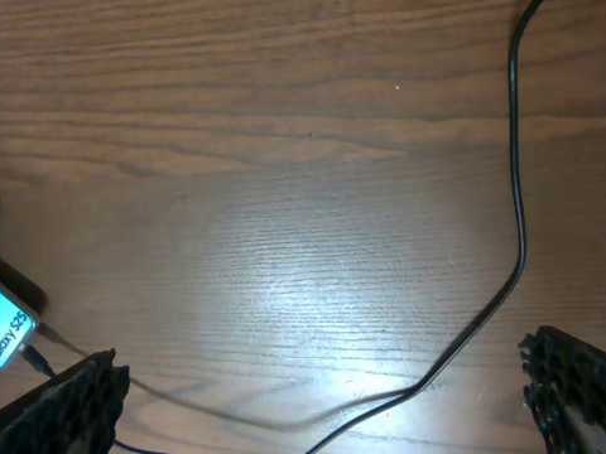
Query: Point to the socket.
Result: Not in the image
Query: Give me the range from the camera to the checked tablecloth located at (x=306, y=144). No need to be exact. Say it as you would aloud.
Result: No checked tablecloth in this image
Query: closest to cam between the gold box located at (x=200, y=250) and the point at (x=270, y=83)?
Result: No gold box in this image
Query: Give the depth of the table located at (x=318, y=371) relative to the camera. No need to be exact. Say it as you would aloud.
Result: Thirty-three centimetres
